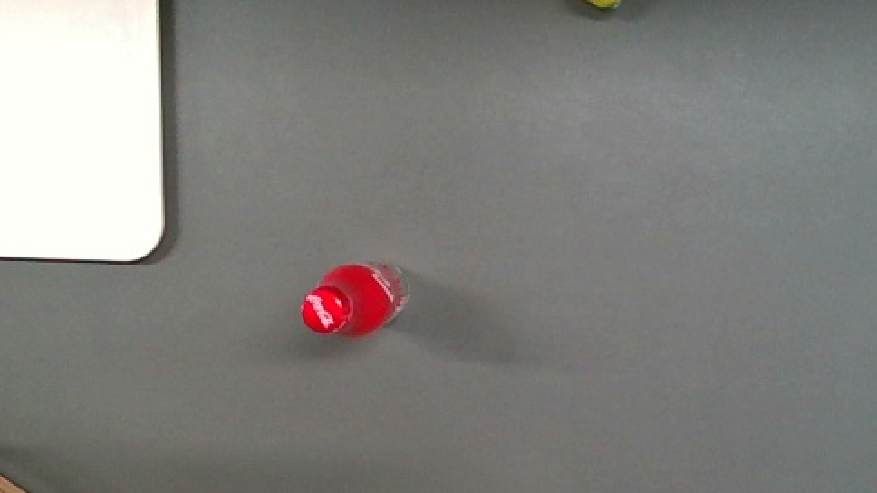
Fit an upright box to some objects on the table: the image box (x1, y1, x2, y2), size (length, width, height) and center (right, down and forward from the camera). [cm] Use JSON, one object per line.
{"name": "red soda bottle", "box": [301, 263, 408, 337], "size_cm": [4.5, 4.2, 19.1], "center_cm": [-5.2, 3.6, 51.4]}

